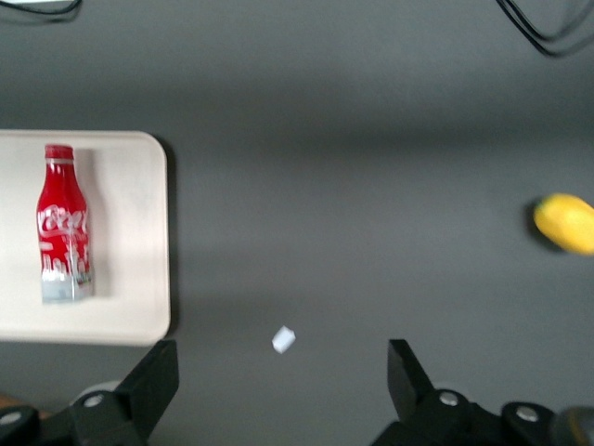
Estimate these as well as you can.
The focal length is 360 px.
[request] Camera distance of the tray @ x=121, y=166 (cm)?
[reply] approximately 44.9 centimetres
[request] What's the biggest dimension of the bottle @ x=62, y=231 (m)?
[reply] approximately 0.185 metres
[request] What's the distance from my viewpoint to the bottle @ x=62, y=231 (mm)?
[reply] approximately 414 millimetres
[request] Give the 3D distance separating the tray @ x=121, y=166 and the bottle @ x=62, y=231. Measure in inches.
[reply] approximately 4.0 inches
